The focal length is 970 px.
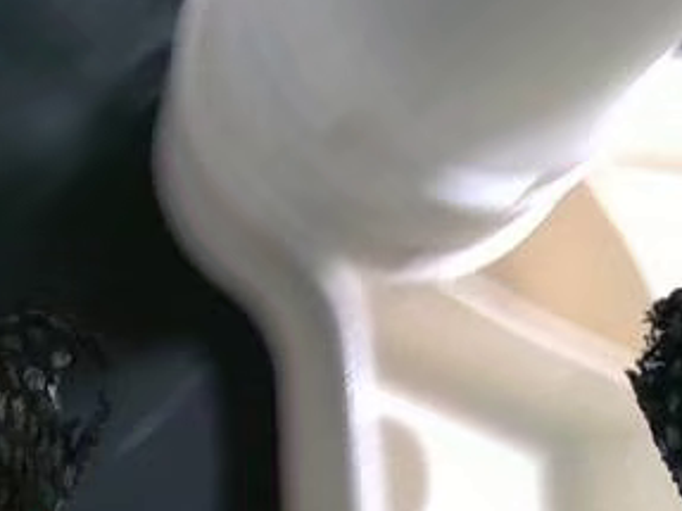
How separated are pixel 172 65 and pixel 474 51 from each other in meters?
0.080

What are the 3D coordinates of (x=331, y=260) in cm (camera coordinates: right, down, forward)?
(-0.1, 0.1, 12.7)

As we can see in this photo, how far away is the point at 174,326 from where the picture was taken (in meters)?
0.151

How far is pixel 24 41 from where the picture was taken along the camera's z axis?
156 mm

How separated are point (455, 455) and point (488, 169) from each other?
73 mm

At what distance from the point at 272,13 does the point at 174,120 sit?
4.2 centimetres

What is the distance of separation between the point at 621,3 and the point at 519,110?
1.5 centimetres

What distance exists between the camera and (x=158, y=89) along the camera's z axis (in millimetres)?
162

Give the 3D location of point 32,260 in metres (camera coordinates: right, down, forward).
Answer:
(-0.048, 0.001, 0.147)

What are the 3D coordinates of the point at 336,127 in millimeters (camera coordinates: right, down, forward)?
(-1, -14, 110)

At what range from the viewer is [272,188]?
12.3cm

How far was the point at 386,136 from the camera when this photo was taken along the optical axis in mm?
107

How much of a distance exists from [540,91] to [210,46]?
0.046 m

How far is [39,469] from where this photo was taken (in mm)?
84

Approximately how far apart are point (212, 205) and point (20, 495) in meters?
0.065

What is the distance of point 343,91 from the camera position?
0.351ft

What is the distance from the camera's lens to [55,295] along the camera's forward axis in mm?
147

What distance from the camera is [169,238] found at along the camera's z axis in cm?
15.5
